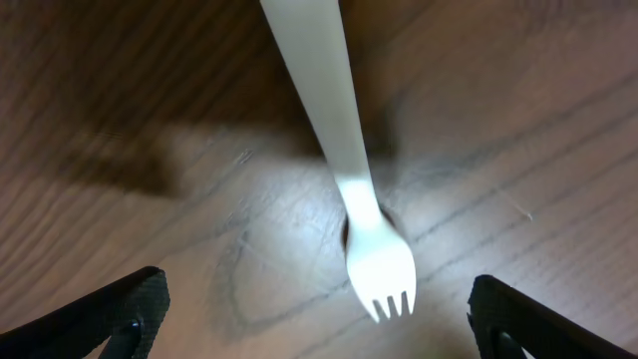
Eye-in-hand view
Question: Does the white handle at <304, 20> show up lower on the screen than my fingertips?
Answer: No.

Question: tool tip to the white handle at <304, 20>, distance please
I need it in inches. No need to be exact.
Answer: About 3 in straight-line.

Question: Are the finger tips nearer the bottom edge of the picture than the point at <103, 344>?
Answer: No.

